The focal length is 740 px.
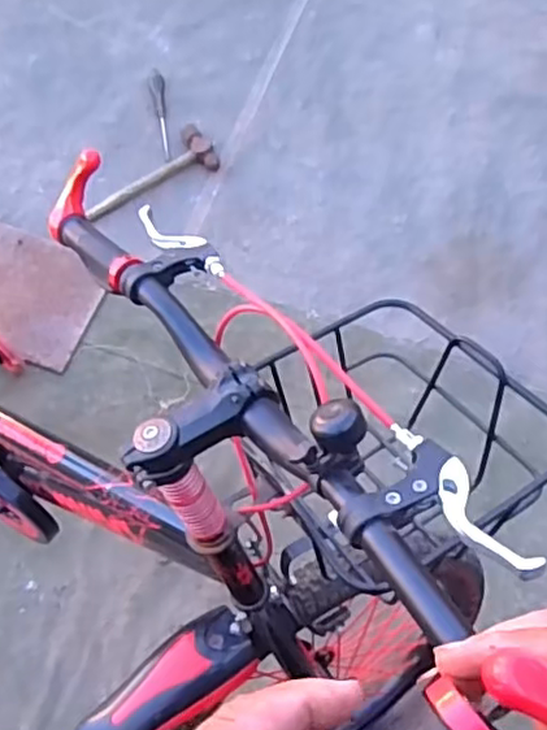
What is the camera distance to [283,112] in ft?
5.190

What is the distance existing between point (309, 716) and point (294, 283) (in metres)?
1.245

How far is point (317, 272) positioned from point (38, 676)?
88.1 centimetres

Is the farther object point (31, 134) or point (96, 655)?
point (31, 134)

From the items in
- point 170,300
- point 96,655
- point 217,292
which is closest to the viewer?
point 170,300

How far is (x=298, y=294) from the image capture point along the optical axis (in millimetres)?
1447

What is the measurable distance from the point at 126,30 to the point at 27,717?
1399 millimetres

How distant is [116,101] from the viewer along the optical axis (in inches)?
62.65

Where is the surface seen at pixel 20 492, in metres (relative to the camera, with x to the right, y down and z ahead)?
(-0.341, 0.172, 0.985)

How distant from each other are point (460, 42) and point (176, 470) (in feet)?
4.786

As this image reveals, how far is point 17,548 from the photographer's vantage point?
1264 mm

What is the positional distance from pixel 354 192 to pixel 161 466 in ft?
3.648

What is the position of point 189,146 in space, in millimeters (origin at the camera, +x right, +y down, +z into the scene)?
(-174, -449, 1539)

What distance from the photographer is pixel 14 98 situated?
1588mm

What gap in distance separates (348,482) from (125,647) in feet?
3.017

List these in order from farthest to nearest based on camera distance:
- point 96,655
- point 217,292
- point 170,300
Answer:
1. point 217,292
2. point 96,655
3. point 170,300

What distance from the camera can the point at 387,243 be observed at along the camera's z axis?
4.847 ft

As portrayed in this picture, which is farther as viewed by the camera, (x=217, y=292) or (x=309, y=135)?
(x=309, y=135)

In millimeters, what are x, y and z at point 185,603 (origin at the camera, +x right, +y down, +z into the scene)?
(-152, 410, 1262)

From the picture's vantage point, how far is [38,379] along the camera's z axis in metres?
1.388

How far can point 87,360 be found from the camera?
1397 mm

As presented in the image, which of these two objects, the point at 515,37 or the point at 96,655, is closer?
the point at 96,655

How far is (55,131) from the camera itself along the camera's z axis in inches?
61.59
